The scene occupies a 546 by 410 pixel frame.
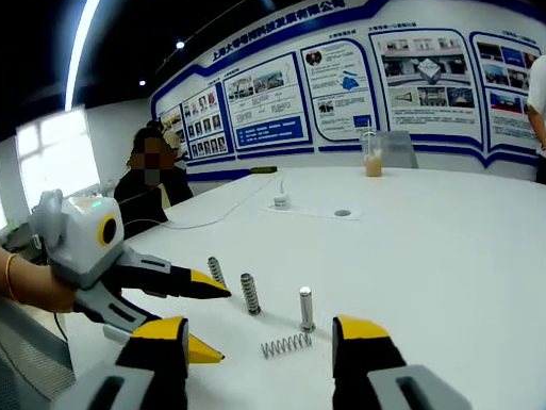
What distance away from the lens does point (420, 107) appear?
1549mm

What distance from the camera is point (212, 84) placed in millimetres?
2912

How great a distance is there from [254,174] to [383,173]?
0.703 metres

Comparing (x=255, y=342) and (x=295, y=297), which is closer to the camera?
(x=255, y=342)

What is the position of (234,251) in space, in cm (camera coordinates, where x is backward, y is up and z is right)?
(-42.9, -9.2, -7.5)

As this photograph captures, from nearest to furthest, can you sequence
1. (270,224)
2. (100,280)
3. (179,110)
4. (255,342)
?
(100,280)
(255,342)
(270,224)
(179,110)

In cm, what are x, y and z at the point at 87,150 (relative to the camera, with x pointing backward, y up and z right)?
(-325.9, 115.2, -368.9)

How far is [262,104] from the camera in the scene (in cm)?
256.8

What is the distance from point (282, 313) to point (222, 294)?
0.082 m

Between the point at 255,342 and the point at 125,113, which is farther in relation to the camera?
the point at 125,113

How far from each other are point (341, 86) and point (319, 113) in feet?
1.253

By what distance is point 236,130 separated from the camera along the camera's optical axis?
2.982m

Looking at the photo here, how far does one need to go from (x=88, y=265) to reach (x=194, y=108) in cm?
379.5

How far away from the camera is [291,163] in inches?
105.60

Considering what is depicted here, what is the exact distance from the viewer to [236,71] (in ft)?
8.479

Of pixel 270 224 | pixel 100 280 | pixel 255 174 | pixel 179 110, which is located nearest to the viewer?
pixel 100 280

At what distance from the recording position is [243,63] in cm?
246.7

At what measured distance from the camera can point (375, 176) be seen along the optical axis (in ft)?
2.639

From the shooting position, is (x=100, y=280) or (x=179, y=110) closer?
(x=100, y=280)

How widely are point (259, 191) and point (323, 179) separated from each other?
26.0cm

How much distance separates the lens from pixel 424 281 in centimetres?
24.4

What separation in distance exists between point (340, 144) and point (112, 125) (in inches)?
175.41

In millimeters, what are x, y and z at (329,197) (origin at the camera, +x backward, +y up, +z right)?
(-656, 23, 169)
